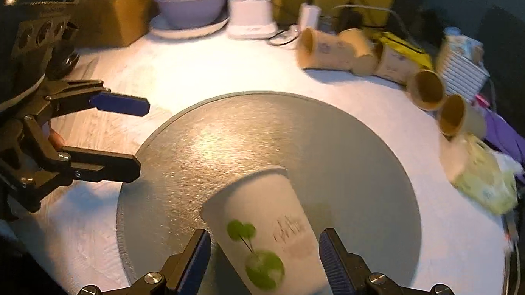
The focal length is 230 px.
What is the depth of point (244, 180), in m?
0.134
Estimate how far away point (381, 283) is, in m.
0.069
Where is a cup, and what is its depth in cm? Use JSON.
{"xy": [256, 218], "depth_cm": 12.9}
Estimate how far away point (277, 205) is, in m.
0.135
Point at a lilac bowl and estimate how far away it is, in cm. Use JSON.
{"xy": [195, 12], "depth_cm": 35.4}
